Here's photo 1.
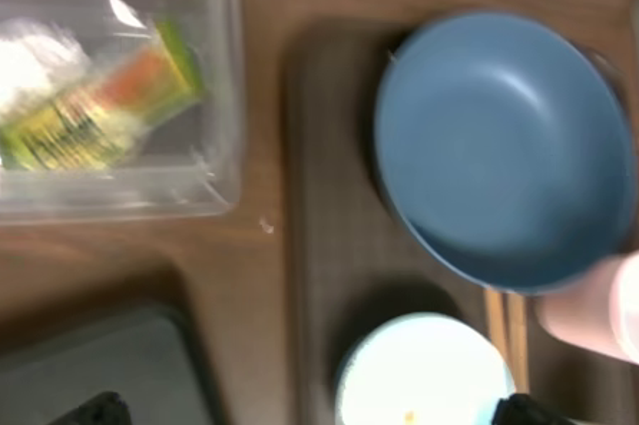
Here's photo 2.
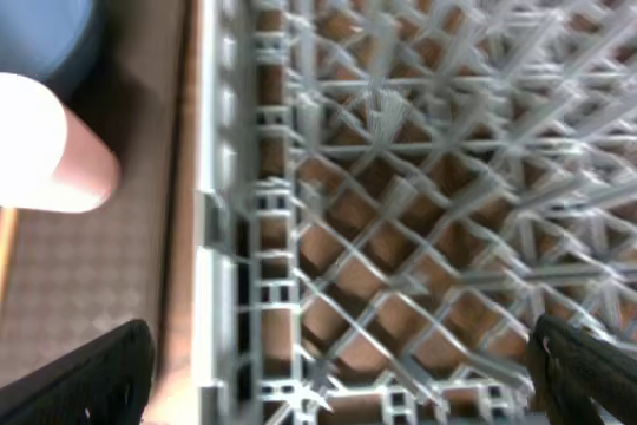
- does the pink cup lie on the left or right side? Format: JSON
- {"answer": "left"}
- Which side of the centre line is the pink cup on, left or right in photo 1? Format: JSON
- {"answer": "right"}
